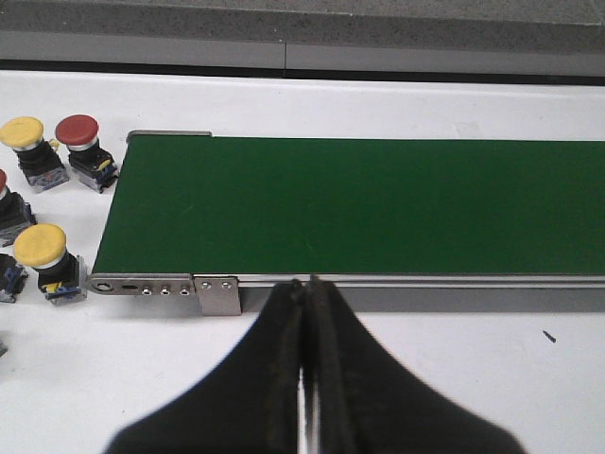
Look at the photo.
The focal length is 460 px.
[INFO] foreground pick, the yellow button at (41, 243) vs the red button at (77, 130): The yellow button
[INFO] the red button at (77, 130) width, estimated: 3.6 cm
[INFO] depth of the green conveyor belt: 39.5 cm
